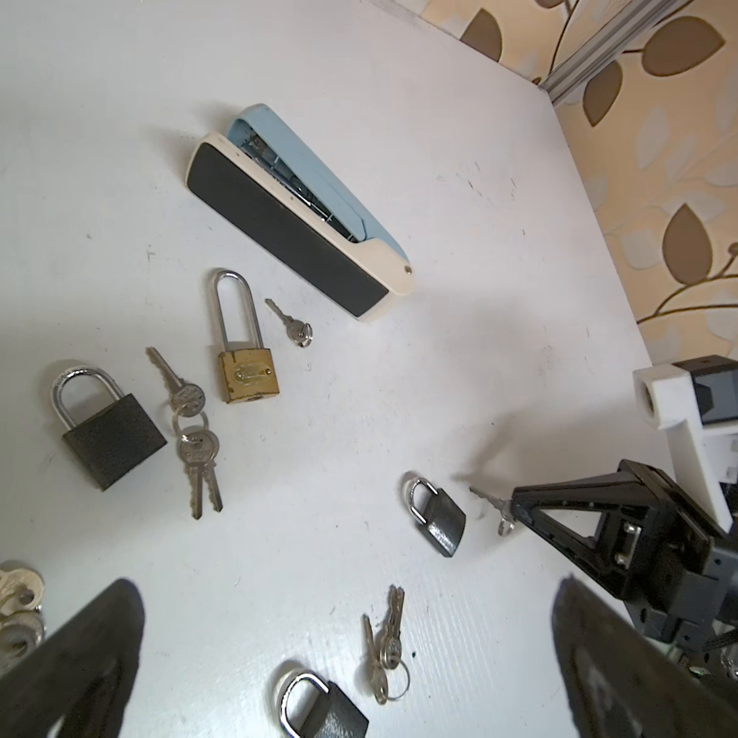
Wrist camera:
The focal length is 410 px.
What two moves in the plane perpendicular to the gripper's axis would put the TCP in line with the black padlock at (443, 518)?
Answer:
You'd move 6.6 cm to the right and 12.0 cm down.
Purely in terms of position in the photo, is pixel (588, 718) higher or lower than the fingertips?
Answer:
In the photo, pixel (588, 718) appears lower than the fingertips.
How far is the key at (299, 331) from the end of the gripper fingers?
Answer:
The key at (299, 331) is 18.8 cm away.
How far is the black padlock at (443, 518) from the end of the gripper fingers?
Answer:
The black padlock at (443, 518) is 19.8 cm away.
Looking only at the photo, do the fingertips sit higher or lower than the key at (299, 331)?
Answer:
In the photo, the fingertips appear lower than the key at (299, 331).
